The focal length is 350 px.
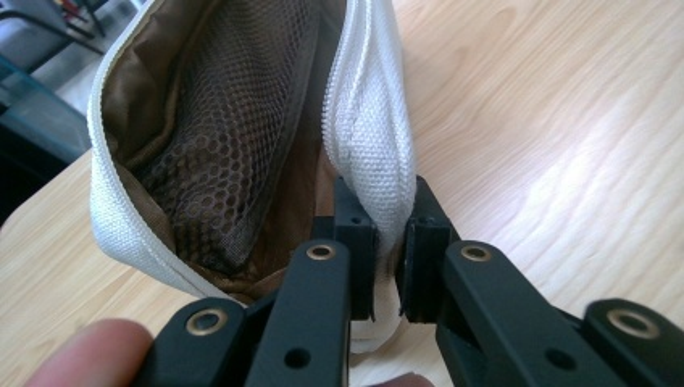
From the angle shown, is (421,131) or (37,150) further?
(37,150)

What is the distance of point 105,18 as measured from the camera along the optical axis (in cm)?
266.6

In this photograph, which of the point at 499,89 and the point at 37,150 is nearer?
the point at 499,89

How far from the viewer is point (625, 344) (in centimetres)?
5.3

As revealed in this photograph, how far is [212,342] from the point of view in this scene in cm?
5.7

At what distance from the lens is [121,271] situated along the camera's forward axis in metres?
0.236

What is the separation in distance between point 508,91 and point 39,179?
4.020 ft

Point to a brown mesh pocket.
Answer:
(218, 152)

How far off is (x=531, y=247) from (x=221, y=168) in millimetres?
142

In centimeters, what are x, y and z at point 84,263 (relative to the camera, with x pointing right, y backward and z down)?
(-19.0, -25.6, 5.1)

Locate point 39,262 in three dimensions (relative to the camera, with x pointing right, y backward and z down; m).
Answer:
(-0.243, -0.279, 0.055)

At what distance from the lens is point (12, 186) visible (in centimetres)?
92.9

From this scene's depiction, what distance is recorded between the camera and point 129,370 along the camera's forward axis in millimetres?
50

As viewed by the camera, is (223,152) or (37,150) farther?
(37,150)

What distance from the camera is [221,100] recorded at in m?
0.171

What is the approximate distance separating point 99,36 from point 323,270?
3293 millimetres

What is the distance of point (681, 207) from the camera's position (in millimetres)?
135

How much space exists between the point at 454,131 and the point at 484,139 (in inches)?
0.68
